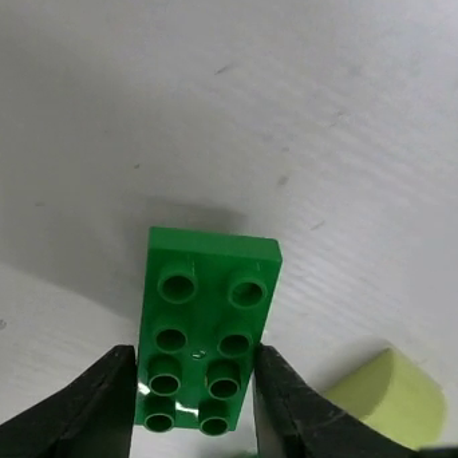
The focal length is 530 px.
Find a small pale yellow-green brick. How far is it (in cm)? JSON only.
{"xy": [389, 393], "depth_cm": 16.4}
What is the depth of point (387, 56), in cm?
11.8
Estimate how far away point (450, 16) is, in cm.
11.3
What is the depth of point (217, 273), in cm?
12.8
